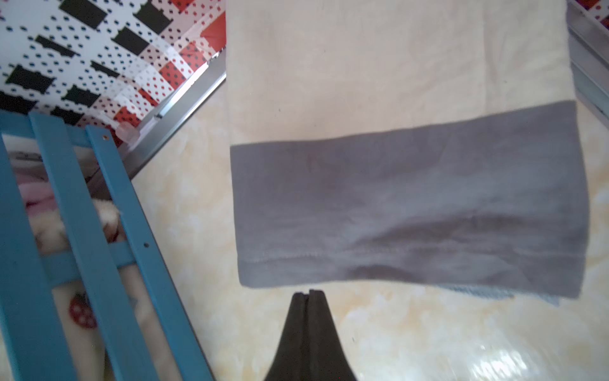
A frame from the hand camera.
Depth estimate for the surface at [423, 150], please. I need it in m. 0.123 meters
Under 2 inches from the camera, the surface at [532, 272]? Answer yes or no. No
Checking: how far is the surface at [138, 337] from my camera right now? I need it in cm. 16.7 centimeters
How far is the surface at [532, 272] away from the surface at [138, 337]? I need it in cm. 26.1 centimeters
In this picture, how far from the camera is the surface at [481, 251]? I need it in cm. 11.2 centimeters
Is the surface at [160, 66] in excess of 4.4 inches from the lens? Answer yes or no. Yes
